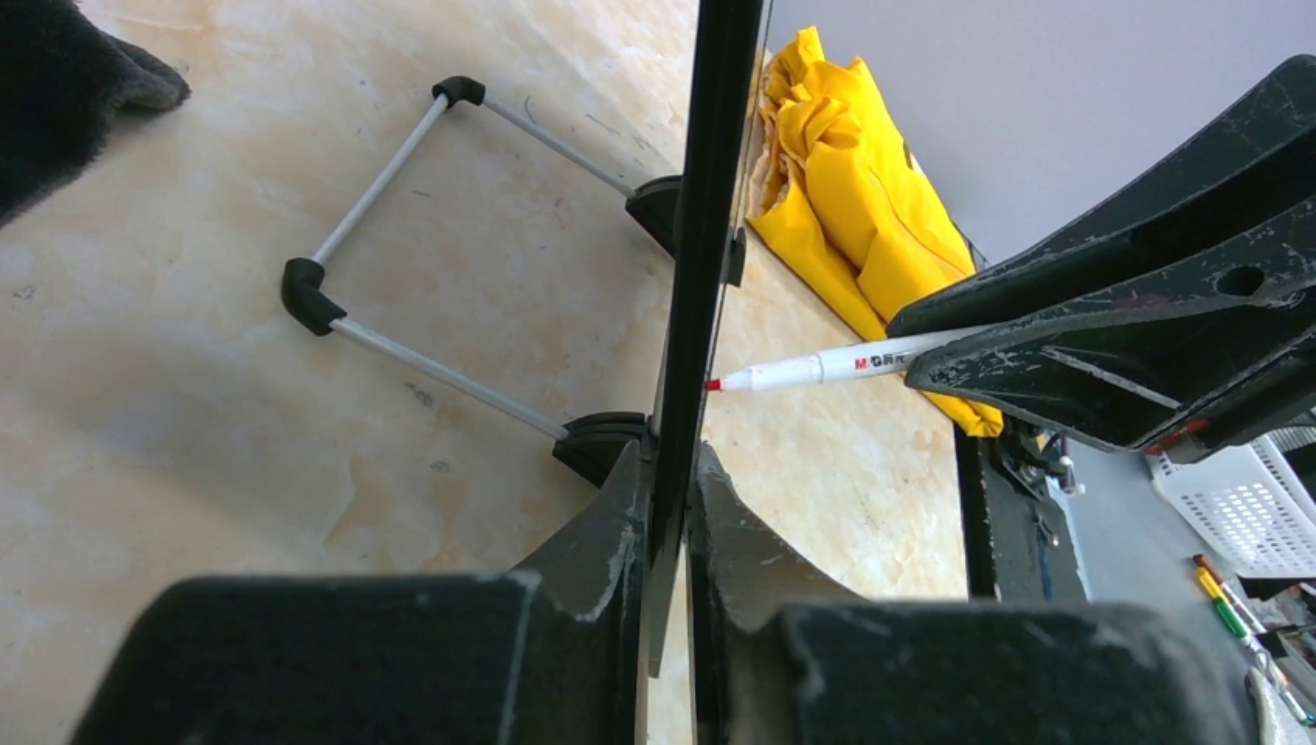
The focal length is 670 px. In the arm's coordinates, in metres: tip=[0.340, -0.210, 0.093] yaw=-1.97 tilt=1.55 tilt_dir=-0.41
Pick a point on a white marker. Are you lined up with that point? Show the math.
White marker: at (879, 357)
Spot straight below the gripper: (504, 581)
Error right in the picture ≈ 0.059 m
Error up in the picture ≈ 0.045 m
Picture right, in the arm's axes = (cos(yaw), sin(yaw)) = (cos(-1.97), sin(-1.97)) = (-0.389, -0.921)
Picture up, in the arm's axes = (-sin(yaw), cos(yaw)) = (0.921, -0.389)
Move = error right × picture right + error up × picture up = 0.059 × (-0.389, -0.921) + 0.045 × (0.921, -0.389) = (0.018, -0.072) m
Target = tip + move = (0.340, -0.210) + (0.018, -0.072) = (0.358, -0.282) m
Length of the move = √(0.018² + (-0.072)²) = 0.074 m
Lined up (within 0.02 m)? 0.074 ≥ 0.02, so no
